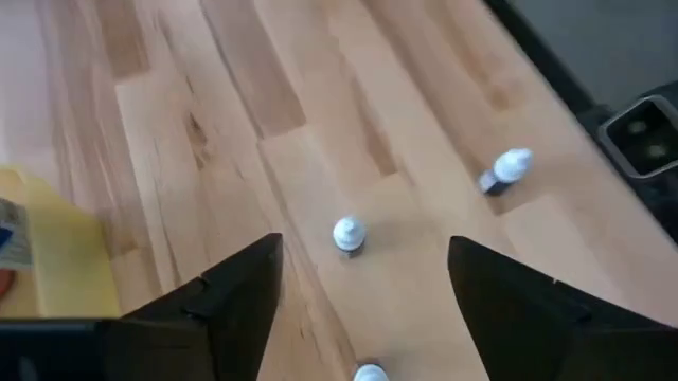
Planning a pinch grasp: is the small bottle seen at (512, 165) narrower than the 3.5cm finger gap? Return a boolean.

True

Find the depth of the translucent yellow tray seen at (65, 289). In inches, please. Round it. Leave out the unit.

7

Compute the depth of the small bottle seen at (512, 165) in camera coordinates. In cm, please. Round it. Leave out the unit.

20

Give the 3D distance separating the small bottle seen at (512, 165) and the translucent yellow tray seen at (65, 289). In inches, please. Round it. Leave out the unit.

10

